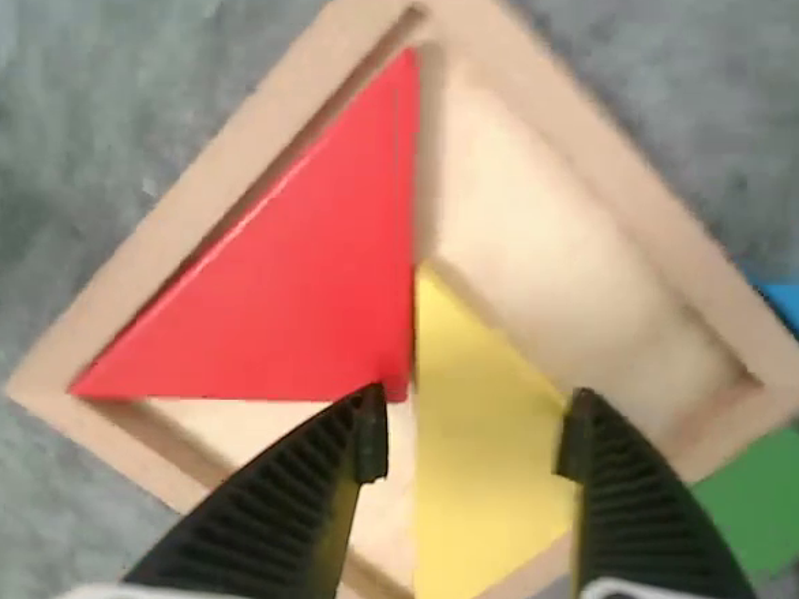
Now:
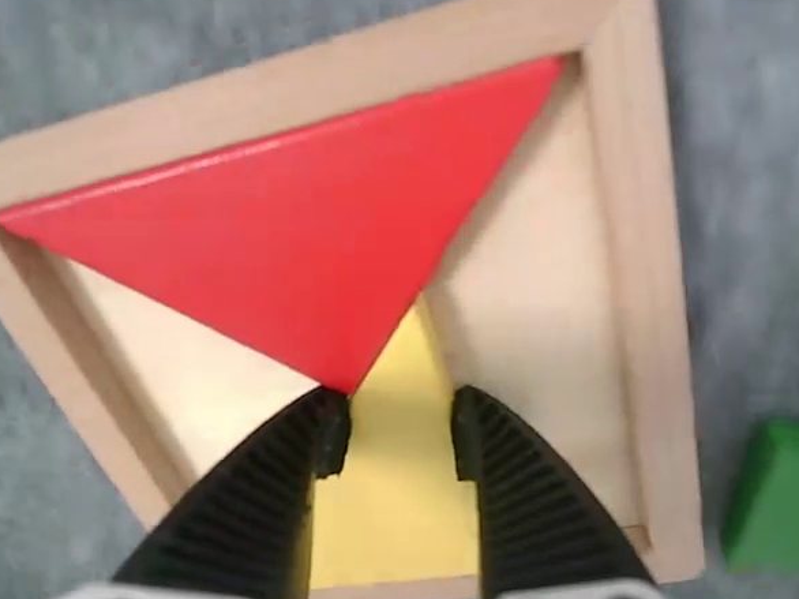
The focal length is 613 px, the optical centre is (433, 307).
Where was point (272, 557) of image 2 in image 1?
on the gripper
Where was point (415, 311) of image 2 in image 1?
moved
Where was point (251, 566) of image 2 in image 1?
on the gripper
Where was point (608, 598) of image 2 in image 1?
on the gripper
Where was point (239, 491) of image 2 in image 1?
on the gripper
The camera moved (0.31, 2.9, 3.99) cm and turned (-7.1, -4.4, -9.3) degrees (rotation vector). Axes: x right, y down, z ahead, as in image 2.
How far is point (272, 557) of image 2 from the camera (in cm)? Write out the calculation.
In image 1: it moves with the camera, so can't triangulate
Depth by eye ≈ 8.4 cm
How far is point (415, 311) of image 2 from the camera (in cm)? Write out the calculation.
In image 1: it moved, so can't triangulate
Depth by eye ≈ 10.9 cm
